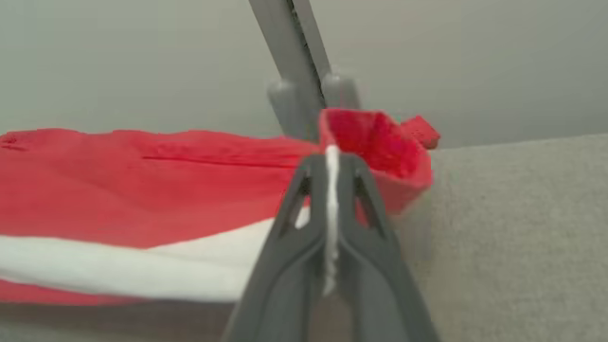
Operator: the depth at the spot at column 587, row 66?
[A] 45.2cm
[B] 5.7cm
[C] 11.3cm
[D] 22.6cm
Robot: [A] 45.2cm
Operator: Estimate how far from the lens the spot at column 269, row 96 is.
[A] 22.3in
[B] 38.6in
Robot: [A] 22.3in
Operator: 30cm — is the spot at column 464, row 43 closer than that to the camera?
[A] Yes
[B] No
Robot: [B] No
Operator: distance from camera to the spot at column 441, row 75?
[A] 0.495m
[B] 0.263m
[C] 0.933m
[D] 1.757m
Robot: [A] 0.495m
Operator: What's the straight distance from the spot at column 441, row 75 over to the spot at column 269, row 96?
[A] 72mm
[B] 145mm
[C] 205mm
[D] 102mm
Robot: [C] 205mm
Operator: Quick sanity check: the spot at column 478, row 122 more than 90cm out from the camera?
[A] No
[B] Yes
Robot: [A] No
